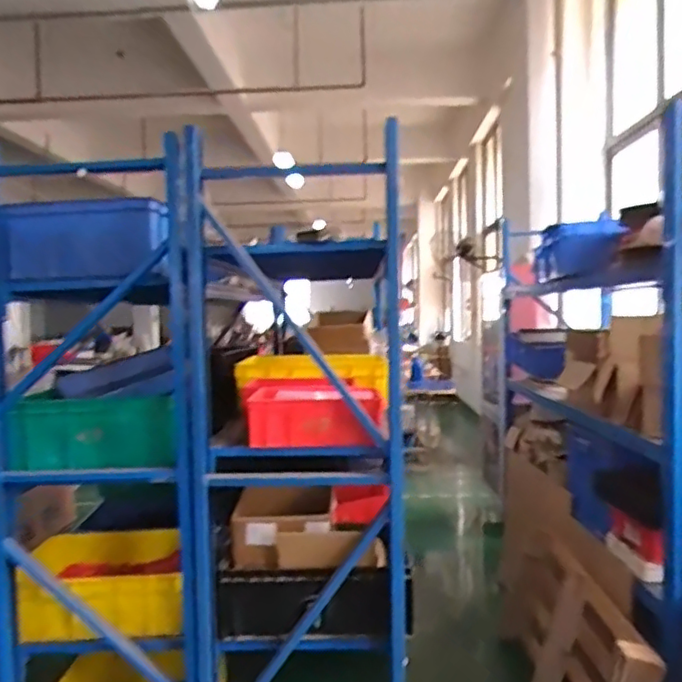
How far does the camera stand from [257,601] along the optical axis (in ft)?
5.812

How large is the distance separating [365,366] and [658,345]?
1004 mm

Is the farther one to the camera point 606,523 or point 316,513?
point 606,523

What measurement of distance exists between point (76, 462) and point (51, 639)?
1.659 feet

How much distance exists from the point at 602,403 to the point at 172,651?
1579 mm

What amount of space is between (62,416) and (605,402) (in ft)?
5.686

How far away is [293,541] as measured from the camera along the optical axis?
1.801 meters

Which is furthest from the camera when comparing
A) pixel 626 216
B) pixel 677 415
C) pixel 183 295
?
pixel 626 216

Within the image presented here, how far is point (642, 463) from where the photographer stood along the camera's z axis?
1844mm

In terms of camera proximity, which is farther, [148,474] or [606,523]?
[606,523]

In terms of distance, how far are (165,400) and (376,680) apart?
1.031 meters

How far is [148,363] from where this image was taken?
6.498 feet

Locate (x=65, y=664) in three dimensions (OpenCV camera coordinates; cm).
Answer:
(-82.2, 96.5, 180.9)

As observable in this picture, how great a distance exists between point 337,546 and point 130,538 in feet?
2.595

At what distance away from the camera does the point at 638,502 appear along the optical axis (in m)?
1.895

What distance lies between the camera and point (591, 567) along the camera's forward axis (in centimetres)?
220.8

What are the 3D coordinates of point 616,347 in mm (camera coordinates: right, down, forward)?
(920, 22, 2025)

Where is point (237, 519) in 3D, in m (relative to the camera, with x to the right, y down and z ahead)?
(-0.311, 0.537, 1.824)

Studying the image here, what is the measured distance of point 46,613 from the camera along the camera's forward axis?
1.724 meters

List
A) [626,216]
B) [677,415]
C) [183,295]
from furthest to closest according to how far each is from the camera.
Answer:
[626,216] → [183,295] → [677,415]

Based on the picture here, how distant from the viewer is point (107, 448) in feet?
6.247

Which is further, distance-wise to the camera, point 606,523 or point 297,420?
point 606,523

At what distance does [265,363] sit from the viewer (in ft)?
7.682
